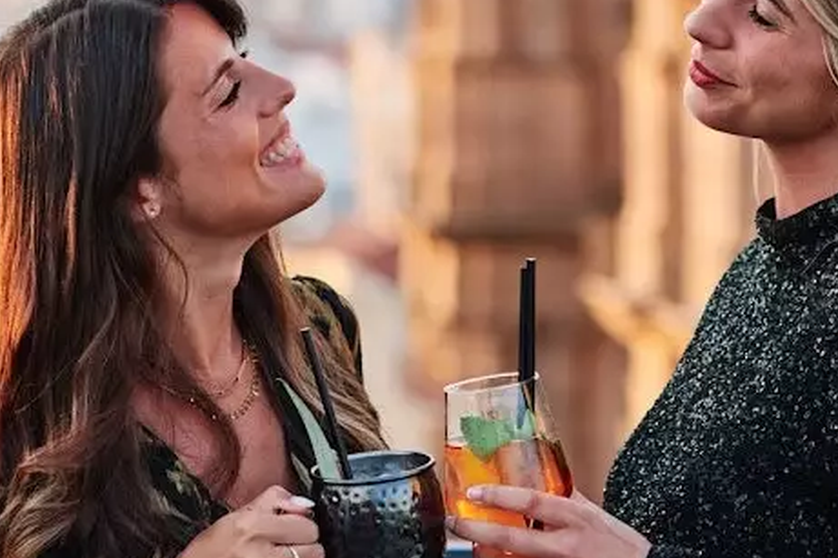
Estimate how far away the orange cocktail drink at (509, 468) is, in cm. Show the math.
Edges: (444, 473), (570, 473)
Actual size ≈ 17.2 cm
Size in the image = 570 - 444 = 126 px
Focal length ≈ 3370 px
Distance from the camera = focal length · actual size / size in the image = 3370 · 17.2 / 126 = 460.0 cm
